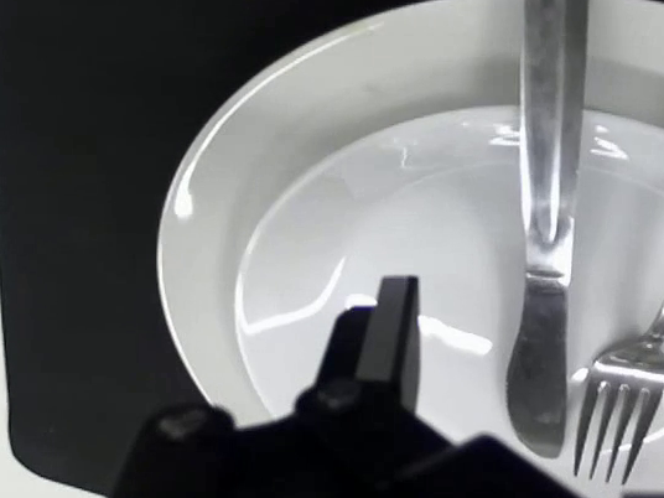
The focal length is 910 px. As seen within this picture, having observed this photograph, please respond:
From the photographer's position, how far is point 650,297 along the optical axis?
0.27 meters

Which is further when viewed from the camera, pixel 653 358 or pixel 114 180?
pixel 114 180

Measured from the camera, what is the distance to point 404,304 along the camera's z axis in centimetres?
14.3

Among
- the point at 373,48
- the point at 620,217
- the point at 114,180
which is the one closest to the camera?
the point at 373,48

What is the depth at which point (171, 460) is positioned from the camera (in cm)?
10.6

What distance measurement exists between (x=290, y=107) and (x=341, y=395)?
0.482ft

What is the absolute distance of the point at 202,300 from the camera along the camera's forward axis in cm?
30.5

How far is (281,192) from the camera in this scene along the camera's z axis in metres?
0.27

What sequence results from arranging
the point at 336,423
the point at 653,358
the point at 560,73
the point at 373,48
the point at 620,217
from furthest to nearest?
the point at 653,358
the point at 620,217
the point at 373,48
the point at 560,73
the point at 336,423

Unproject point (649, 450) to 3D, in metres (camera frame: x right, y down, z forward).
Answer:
(0.112, 0.072, 0.313)

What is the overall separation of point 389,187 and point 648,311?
90 millimetres

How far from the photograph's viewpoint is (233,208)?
0.28 m

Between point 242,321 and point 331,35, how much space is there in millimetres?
108

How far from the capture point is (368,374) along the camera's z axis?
126 millimetres

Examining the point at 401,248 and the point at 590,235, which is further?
the point at 401,248

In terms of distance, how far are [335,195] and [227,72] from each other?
4.7cm

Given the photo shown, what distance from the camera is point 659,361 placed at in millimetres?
277

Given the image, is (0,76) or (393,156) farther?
(0,76)

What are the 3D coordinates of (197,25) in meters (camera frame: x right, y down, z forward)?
(-0.037, -0.063, 0.263)

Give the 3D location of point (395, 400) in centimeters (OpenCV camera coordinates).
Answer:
(0.8, 2.0, 11.9)

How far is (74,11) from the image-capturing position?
0.892 feet

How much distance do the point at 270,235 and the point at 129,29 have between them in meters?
0.07

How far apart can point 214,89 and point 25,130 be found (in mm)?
70
